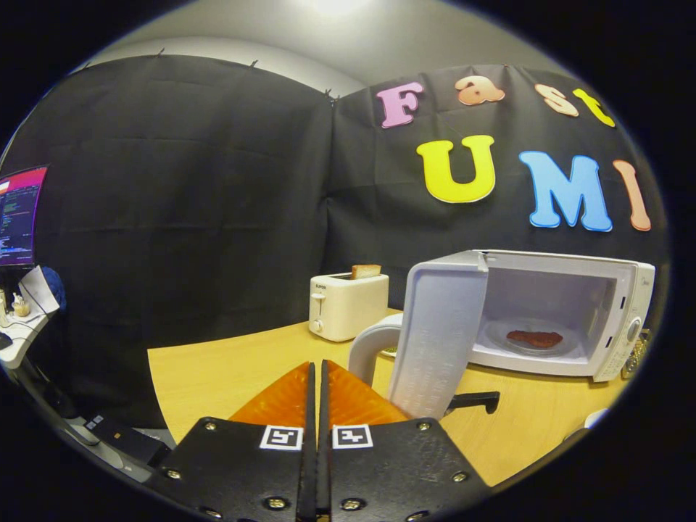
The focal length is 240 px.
(1) how far away is the wooden table seen at (214, 370) from point (314, 304)
Solution: approximately 11.6 inches
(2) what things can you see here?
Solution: toaster, bread, open microwave, plate of food, table, colorful letters, black curtain, screen, gripper
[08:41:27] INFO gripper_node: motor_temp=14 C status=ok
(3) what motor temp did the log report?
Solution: 14 c
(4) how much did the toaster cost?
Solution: i can't tell the toaster's price from a photo.
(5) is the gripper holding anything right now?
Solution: no, nothing
